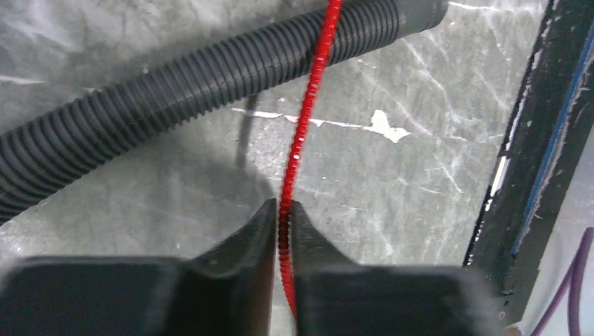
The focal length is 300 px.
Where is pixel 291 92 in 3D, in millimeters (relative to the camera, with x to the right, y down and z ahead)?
(-2, -39, 154)

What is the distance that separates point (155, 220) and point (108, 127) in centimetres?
5.3

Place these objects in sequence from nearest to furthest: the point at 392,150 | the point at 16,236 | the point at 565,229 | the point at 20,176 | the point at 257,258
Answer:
the point at 257,258 → the point at 20,176 → the point at 16,236 → the point at 392,150 → the point at 565,229

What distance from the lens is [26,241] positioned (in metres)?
0.122

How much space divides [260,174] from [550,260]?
0.359m

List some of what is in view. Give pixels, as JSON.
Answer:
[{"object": "red cable", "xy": [302, 119]}]

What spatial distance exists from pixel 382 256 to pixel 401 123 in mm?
95

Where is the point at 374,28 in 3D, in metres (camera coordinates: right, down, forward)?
(0.037, -0.067, 0.142)

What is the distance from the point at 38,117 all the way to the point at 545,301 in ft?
1.614

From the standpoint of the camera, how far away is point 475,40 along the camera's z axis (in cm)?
19.8

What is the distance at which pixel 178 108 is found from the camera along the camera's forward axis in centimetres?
11.4

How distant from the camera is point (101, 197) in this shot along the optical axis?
13.0 centimetres

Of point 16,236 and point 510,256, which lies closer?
point 16,236

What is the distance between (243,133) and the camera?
0.149 meters

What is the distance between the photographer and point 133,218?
138 millimetres

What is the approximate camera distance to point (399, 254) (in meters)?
0.224

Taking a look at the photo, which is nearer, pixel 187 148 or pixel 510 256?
pixel 187 148

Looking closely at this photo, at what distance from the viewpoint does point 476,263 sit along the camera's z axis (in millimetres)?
272
